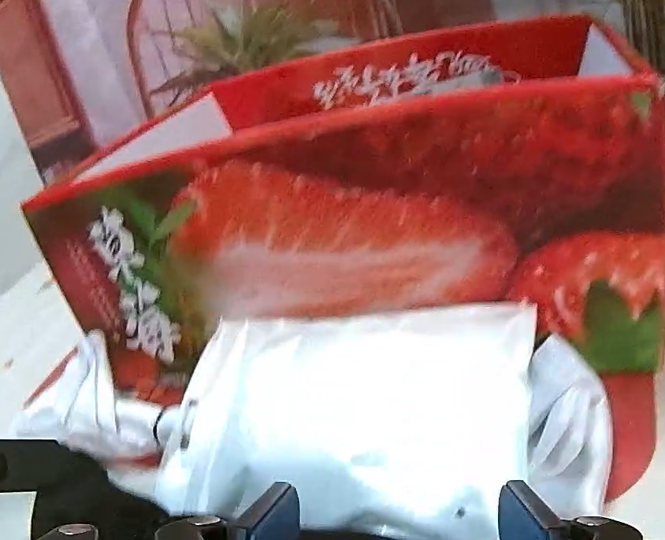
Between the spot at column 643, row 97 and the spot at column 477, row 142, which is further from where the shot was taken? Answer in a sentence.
My answer is the spot at column 477, row 142.
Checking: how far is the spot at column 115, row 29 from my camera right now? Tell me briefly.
Roughly 80.2 centimetres from the viewpoint.
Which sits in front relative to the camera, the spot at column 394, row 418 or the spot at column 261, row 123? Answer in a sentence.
It looks like the spot at column 394, row 418 is nearer.
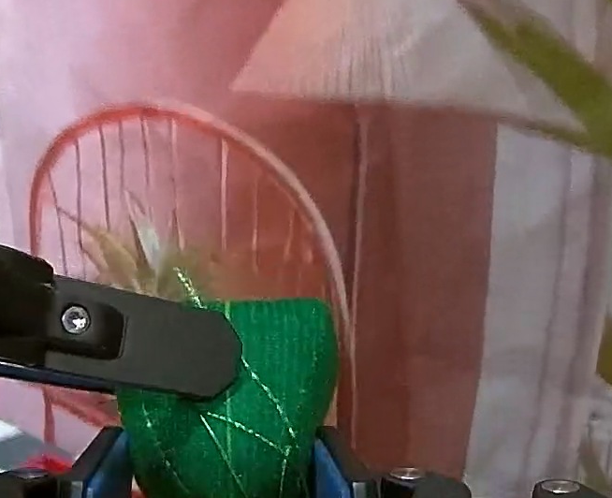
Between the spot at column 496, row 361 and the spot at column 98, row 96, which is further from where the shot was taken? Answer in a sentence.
My answer is the spot at column 98, row 96.
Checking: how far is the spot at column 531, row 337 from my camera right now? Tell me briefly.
Roughly 51.5 centimetres from the viewpoint.
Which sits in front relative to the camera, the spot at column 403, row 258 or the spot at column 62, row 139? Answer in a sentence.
It looks like the spot at column 403, row 258 is nearer.
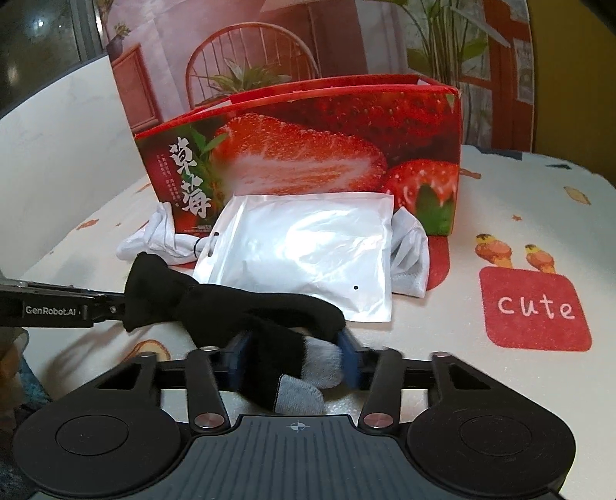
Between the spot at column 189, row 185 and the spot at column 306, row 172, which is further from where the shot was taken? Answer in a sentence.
My answer is the spot at column 189, row 185.
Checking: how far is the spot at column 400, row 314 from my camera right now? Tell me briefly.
Roughly 17.9 centimetres from the viewpoint.
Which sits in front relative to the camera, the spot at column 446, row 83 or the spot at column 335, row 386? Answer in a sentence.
It looks like the spot at column 335, row 386 is nearer.
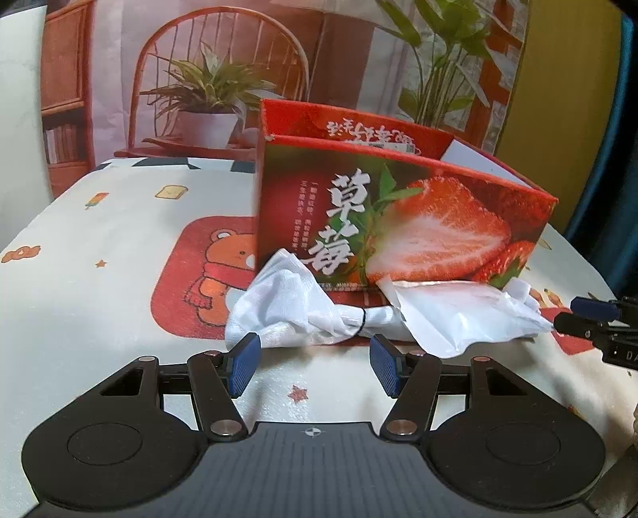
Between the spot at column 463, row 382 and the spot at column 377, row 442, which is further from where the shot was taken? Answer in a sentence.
My answer is the spot at column 463, row 382.
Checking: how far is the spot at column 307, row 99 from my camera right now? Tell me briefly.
Roughly 56.1 centimetres from the viewpoint.
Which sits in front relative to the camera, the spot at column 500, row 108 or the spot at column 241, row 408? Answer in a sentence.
It looks like the spot at column 241, row 408 is nearer.
